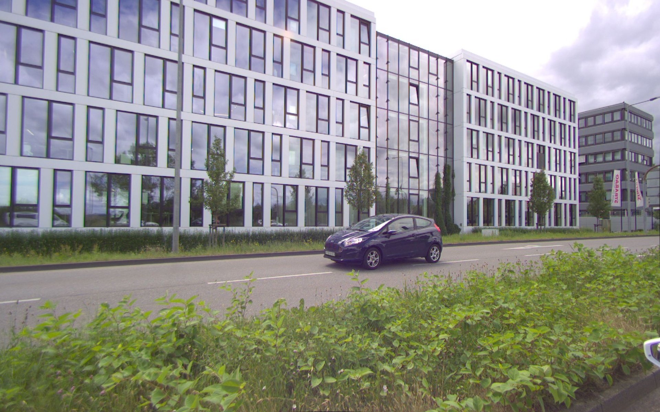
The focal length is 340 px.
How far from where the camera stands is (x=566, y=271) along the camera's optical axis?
5488 mm

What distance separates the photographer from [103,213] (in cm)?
1917

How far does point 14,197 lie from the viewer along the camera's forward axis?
1727 cm

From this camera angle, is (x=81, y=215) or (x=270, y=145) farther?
(x=270, y=145)

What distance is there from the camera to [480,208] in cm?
3681

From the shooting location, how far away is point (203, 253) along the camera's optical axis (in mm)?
10414

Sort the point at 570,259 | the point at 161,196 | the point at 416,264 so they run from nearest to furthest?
the point at 570,259, the point at 416,264, the point at 161,196

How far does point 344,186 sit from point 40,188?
62.4 ft

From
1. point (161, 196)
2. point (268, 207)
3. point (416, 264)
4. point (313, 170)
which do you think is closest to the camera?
point (416, 264)

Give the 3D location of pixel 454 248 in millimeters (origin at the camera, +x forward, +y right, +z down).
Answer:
(13667, 4927, 1564)

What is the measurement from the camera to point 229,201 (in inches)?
719

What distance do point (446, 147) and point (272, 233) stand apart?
23192 millimetres

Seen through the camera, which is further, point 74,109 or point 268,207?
point 268,207

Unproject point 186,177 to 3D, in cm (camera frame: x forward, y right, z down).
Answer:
(2132, -917, -189)

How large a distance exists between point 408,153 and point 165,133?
21855 millimetres

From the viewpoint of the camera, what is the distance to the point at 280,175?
24614 millimetres

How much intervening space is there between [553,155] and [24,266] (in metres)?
53.2

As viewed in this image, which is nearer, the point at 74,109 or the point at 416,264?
the point at 416,264

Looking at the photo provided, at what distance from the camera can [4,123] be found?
16.9 metres

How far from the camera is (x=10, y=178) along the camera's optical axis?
17163 mm

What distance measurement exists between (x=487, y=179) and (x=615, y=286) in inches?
1403

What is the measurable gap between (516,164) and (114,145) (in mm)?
40684

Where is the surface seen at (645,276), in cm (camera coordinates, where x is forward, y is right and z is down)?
(537, 497, 104)
